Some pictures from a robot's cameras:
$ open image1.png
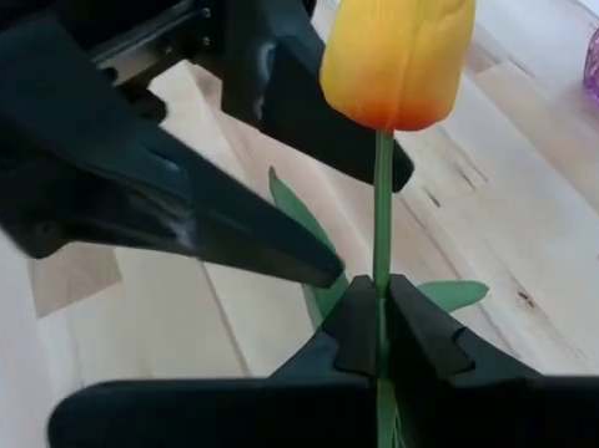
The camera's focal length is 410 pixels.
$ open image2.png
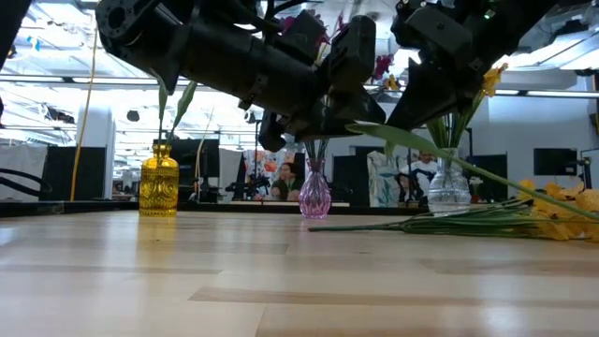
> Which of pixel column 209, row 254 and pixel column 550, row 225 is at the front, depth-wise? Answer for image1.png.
pixel column 209, row 254
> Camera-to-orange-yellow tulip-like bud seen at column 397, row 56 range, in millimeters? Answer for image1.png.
84
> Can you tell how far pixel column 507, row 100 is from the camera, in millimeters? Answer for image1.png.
270
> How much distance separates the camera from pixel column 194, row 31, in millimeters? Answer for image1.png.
129
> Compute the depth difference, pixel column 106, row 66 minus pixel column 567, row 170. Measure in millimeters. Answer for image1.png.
-130
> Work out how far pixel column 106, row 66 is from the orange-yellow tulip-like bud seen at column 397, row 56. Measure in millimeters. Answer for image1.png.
74
